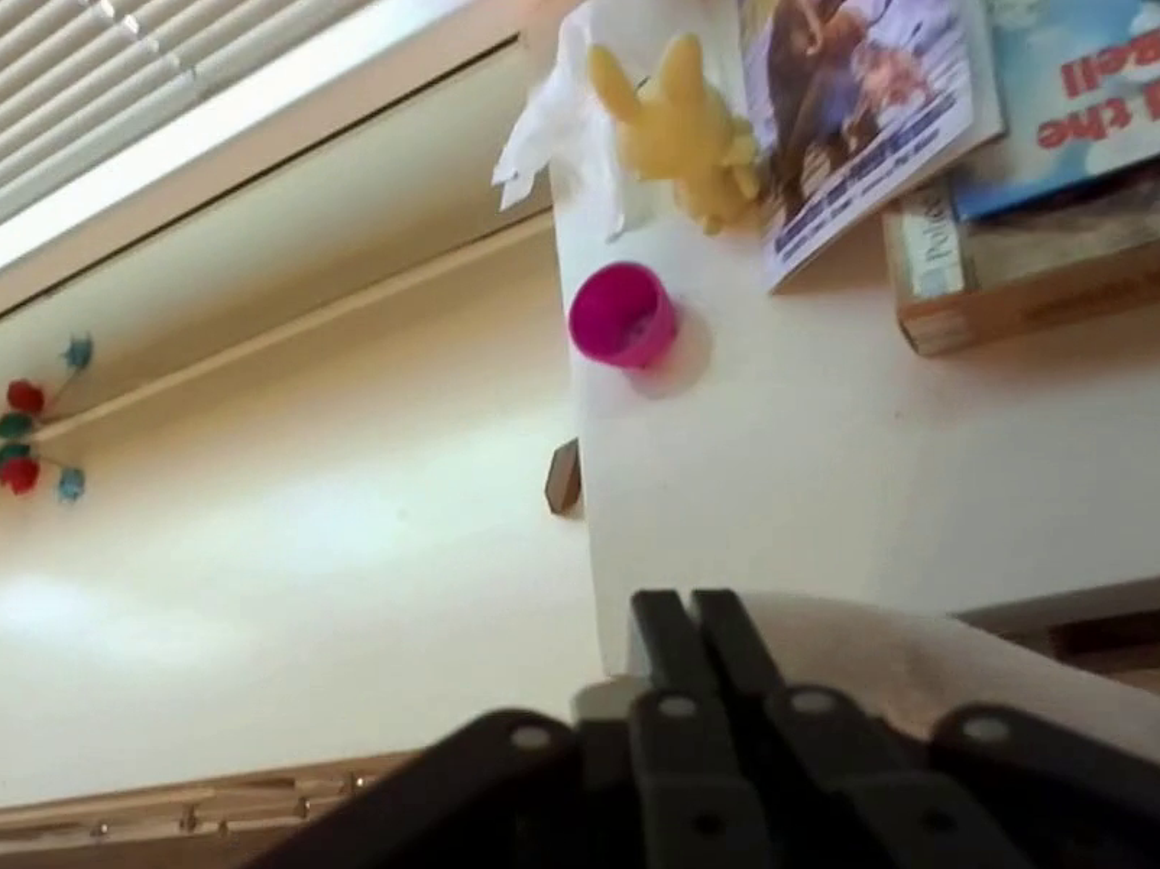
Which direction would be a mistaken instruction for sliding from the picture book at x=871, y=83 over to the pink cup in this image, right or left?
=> right
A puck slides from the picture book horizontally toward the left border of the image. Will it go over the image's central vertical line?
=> yes
